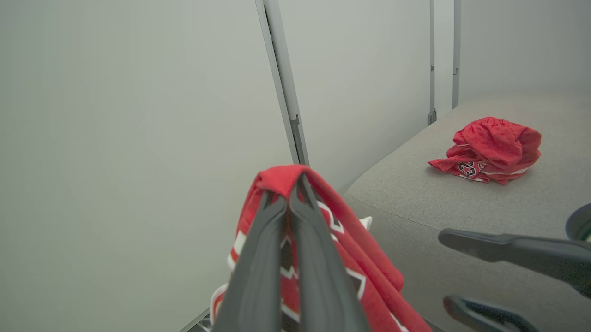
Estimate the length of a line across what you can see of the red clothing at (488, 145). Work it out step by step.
True size: about 12.9 cm
Opposite edges: (478, 181), (496, 118)
Apparent size = sqrt((496 - 478)^2 + (181 - 118)^2) = 66 px
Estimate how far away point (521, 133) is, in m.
0.38
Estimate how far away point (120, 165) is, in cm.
46.8
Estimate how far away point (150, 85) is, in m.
0.48
